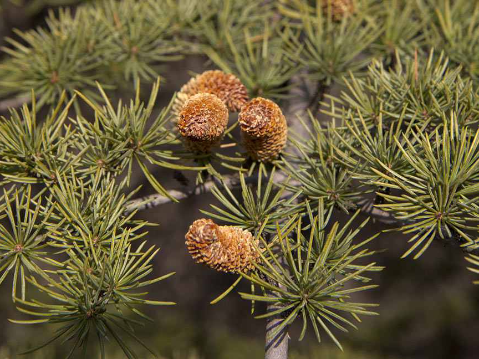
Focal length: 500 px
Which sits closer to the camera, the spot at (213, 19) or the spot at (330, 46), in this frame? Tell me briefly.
The spot at (330, 46), by the look of it.
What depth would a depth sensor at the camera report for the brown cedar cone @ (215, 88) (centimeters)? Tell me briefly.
Roughly 14.6 centimetres.
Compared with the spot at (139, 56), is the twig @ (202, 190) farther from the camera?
no
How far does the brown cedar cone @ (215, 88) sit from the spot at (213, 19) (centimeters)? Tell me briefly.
Around 6.2 centimetres.
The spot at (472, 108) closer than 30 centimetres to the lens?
yes
